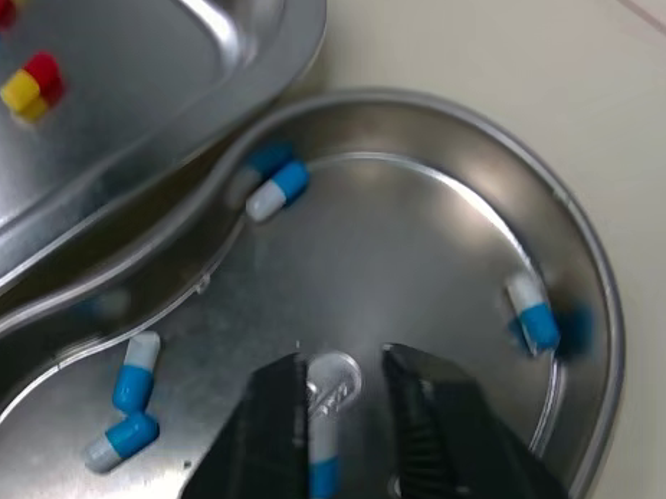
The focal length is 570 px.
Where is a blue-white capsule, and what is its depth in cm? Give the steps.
Pixel: (137, 373)
Endpoints: (127, 413), (147, 332)
Apparent size = sqrt((147 - 127)**2 + (413 - 332)**2) = 83 px
Real size ~ 1.9 cm
Distance = focal length * real size / apparent size = 570 * 1.9 / 83 = 13.0 cm
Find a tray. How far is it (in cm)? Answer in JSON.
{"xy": [427, 204], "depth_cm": 15.5}
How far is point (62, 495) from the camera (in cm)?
12.4
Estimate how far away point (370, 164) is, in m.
0.156
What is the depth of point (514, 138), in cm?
14.7
